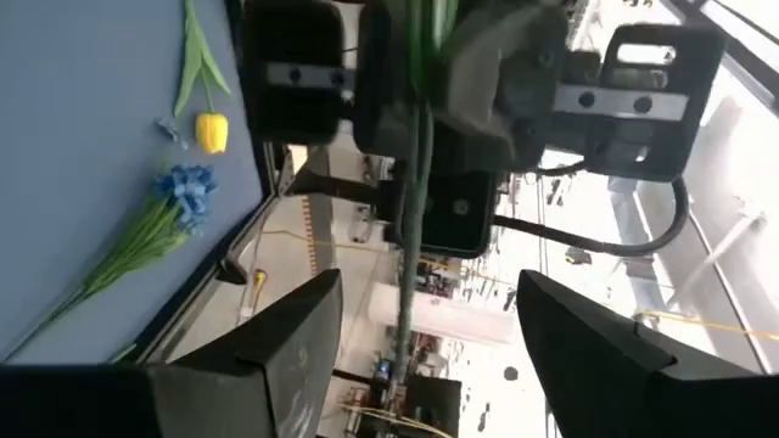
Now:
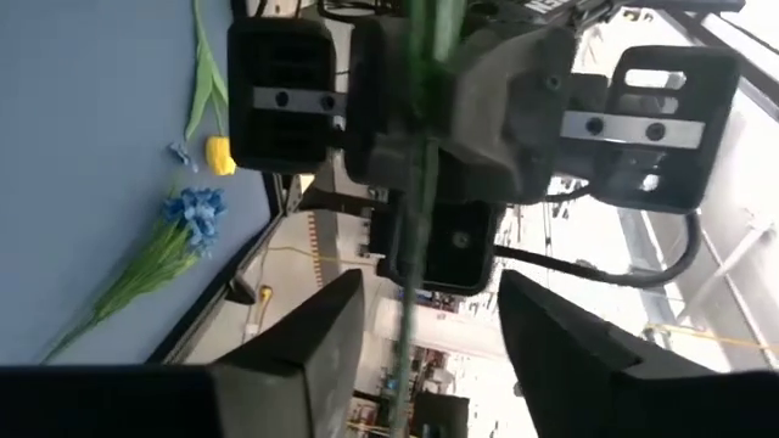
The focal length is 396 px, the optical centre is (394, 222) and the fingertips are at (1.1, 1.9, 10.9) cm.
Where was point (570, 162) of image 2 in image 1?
[563, 136]
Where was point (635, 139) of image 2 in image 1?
[624, 112]
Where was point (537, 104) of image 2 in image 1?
[530, 78]
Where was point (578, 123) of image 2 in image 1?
[571, 97]
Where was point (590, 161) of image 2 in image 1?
[583, 135]
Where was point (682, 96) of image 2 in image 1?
[669, 71]
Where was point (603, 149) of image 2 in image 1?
[594, 123]
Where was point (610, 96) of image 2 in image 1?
[602, 72]
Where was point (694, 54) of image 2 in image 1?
[680, 30]
